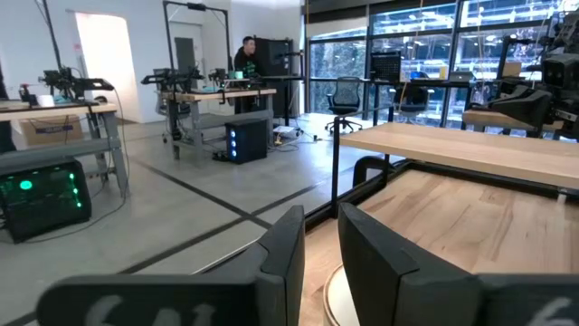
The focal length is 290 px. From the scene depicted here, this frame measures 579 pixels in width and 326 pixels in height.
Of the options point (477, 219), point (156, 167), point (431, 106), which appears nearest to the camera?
point (477, 219)

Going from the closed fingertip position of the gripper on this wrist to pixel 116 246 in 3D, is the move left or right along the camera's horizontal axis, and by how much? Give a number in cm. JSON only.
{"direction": "left", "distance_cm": 113.2}

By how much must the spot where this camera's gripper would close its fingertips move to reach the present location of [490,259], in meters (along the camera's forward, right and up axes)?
(0.289, 0.262, -0.109)

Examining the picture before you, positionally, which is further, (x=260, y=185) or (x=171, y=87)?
(x=171, y=87)

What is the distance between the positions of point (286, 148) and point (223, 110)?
974 millimetres

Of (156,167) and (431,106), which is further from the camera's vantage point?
(431,106)

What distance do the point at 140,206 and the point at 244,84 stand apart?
1844 millimetres

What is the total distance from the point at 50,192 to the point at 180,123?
1.61 metres

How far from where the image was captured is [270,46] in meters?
3.94

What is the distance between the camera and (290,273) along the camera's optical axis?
0.211 feet

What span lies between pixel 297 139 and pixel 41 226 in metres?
3.14

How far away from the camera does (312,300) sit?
1.084ft

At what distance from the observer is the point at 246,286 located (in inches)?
1.39

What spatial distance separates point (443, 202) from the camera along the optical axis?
0.58 m

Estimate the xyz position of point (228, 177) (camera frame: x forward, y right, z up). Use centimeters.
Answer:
(299.9, -65.6, -11.1)

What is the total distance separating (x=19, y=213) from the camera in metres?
1.92

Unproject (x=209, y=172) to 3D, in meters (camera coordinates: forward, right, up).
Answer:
(3.130, -0.888, -0.068)

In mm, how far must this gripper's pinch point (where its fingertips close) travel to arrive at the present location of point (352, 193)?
485

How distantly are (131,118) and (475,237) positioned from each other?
5.79 metres

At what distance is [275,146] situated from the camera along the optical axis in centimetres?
407.6

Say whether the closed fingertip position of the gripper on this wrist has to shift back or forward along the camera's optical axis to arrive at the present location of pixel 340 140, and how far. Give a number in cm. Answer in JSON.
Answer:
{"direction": "forward", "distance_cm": 37.0}

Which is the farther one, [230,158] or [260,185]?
[230,158]

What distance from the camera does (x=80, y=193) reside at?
2.17m

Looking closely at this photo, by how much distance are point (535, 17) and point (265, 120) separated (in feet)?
10.62

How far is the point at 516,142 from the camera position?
0.42m

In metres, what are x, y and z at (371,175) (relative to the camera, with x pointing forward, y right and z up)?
(0.727, 0.195, -0.022)

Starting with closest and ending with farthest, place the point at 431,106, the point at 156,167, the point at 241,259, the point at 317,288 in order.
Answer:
the point at 241,259, the point at 317,288, the point at 156,167, the point at 431,106
